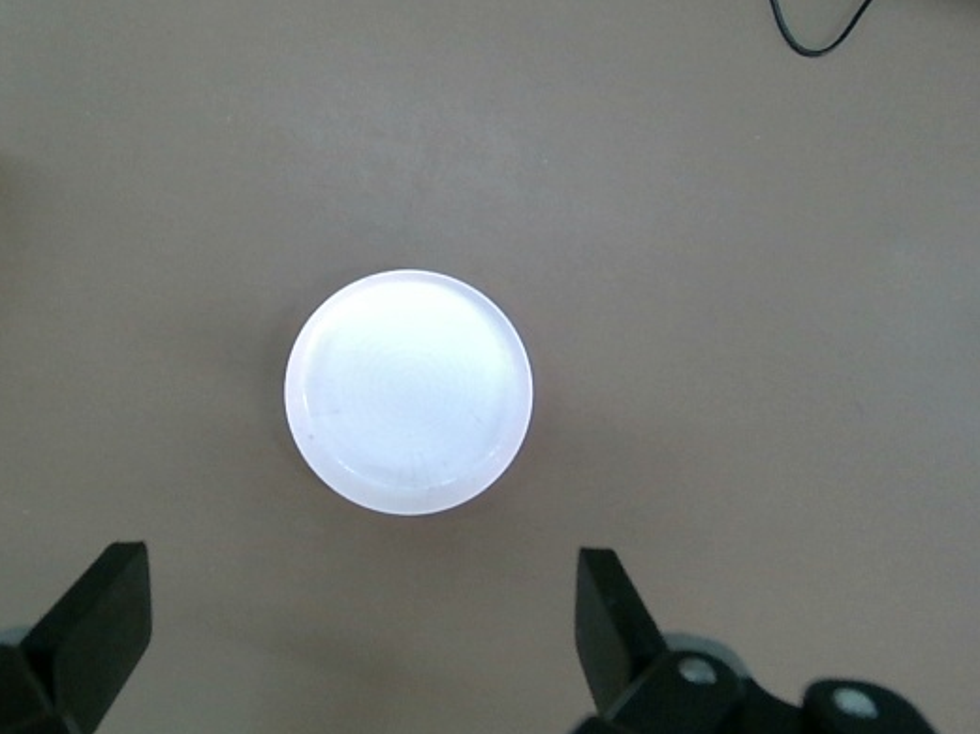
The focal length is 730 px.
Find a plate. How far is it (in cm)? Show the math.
Pixel: (407, 381)
Endpoints: (322, 305), (495, 478)
Size in pixels = √((495 − 322)² + (478 − 305)²) = 245 px
Real size ≈ 18.5 cm
Distance = focal length × real size ÷ size in pixels = 730 × 18.5 ÷ 245 = 55.1 cm
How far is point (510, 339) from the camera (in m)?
0.547
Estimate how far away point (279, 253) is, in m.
0.560
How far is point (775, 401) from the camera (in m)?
0.560
